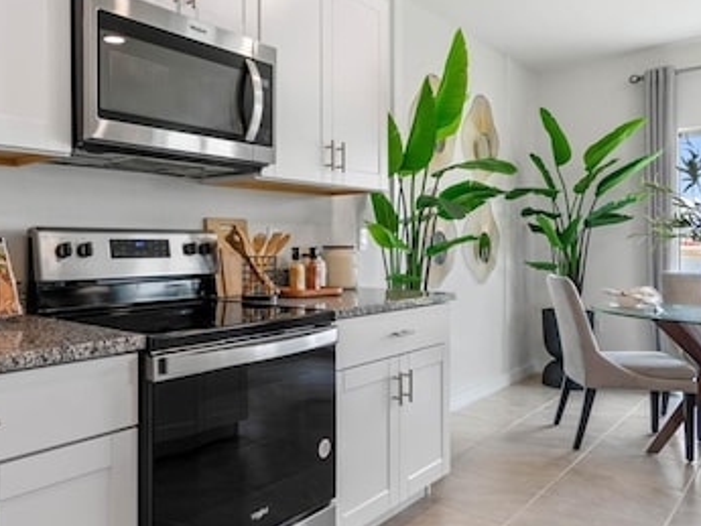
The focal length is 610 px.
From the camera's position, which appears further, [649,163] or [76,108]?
[649,163]

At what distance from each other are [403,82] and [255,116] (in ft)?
6.45

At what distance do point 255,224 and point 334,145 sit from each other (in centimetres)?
50

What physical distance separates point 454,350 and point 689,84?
284 centimetres

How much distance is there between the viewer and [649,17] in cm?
456

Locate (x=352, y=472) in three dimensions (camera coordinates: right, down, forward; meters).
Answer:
(-0.01, 0.74, 2.23)

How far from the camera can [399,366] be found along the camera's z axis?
8.14 ft

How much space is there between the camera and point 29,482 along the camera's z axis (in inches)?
46.9

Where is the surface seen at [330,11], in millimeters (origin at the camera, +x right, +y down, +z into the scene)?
(-100, -1075, 2616)

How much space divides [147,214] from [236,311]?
562 millimetres

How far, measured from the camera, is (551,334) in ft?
17.1

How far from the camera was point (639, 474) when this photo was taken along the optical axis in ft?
10.9

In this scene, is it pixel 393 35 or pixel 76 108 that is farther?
pixel 393 35

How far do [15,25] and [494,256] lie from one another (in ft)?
13.5

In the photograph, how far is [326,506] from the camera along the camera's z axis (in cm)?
205

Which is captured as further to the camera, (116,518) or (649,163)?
(649,163)

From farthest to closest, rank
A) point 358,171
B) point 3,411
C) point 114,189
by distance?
1. point 358,171
2. point 114,189
3. point 3,411

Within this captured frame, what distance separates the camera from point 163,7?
184cm

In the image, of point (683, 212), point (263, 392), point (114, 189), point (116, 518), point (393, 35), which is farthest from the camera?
point (683, 212)

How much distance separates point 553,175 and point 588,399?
102 inches

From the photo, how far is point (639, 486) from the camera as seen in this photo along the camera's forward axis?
3170mm

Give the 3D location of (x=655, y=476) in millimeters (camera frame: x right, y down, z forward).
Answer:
(1419, 1023, 3320)

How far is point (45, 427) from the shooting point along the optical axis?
1.22 metres
